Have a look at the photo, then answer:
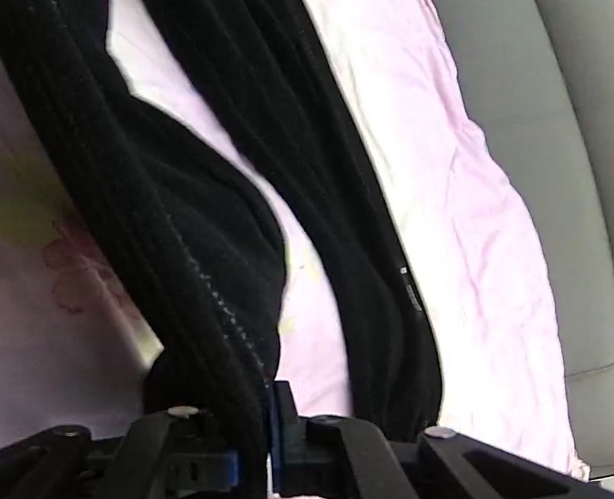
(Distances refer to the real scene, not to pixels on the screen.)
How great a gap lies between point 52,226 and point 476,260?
723 millimetres

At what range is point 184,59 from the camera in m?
0.383

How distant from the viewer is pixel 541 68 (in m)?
1.163

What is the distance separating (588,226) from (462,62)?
50.4 cm

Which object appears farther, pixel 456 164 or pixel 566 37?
pixel 566 37

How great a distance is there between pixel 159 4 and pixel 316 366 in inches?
13.64

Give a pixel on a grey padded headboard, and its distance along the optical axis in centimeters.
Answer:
[549, 89], 116.2 centimeters

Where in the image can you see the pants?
[251,51]

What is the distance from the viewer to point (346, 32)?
0.713m

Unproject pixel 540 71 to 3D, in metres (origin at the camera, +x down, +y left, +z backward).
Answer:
(-0.439, -0.583, -1.165)

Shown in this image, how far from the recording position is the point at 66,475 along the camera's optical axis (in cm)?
7.1

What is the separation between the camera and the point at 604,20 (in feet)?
3.596

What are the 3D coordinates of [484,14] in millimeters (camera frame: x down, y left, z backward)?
(-592, -455, -1191)

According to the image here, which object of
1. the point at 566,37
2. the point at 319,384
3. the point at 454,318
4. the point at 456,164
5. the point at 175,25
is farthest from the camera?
the point at 566,37

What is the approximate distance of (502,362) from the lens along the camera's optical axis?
0.798 m

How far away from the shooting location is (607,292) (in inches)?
45.45

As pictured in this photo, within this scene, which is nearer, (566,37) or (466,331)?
(466,331)

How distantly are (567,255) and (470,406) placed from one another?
0.662 metres

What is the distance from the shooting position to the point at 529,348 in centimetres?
87.2
